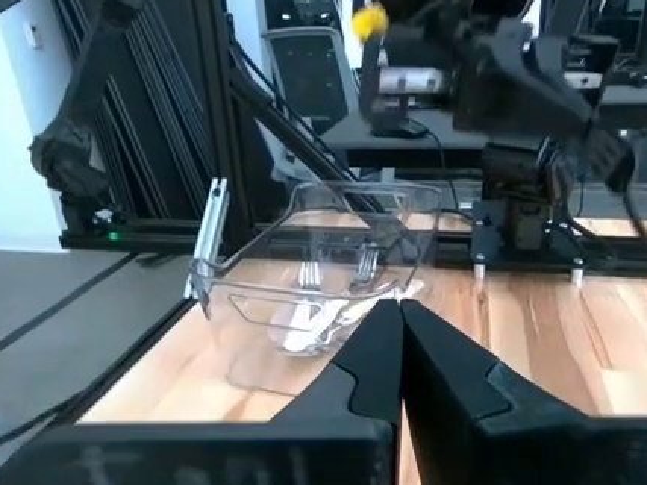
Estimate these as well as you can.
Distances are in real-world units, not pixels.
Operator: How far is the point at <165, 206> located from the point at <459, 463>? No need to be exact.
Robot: 291 centimeters
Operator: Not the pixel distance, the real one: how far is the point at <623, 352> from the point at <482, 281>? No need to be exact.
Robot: 17 centimeters
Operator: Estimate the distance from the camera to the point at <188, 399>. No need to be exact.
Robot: 41 centimeters
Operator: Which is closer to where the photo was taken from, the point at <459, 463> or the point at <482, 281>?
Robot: the point at <459, 463>
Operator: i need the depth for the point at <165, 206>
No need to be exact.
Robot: 282 centimeters
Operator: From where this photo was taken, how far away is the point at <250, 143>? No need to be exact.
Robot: 61 centimeters
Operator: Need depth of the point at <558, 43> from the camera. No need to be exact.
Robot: 31 centimeters
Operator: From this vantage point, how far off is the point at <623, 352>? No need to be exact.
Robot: 41 centimeters
